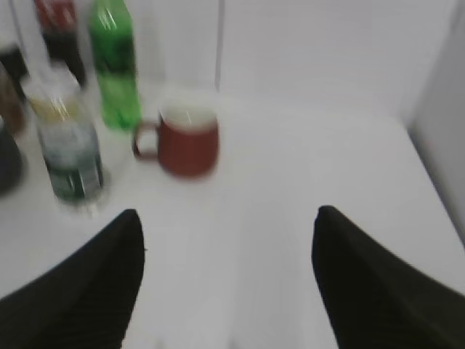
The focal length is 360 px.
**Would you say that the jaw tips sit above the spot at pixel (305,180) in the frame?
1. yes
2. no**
2. no

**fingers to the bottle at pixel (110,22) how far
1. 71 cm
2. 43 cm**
2. 43 cm

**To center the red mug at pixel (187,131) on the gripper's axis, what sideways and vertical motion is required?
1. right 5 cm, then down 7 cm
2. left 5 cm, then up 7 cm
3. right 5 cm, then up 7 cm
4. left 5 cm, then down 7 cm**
4. left 5 cm, then down 7 cm

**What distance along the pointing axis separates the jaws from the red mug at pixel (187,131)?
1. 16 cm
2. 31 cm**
2. 31 cm

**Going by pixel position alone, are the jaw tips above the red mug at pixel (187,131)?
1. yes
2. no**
2. no

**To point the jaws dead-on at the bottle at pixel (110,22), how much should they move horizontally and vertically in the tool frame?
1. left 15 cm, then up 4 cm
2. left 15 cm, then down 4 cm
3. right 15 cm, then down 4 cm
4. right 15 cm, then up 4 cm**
1. left 15 cm, then up 4 cm

